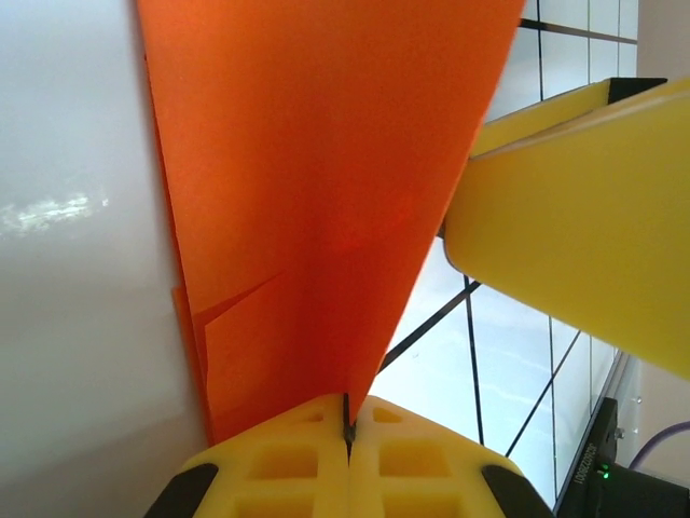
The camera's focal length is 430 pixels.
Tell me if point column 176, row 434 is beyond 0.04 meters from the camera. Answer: Yes
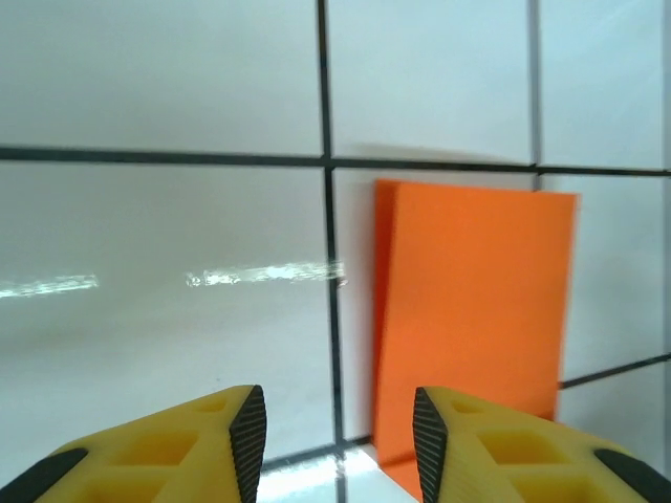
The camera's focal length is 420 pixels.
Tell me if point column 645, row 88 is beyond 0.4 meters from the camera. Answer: No
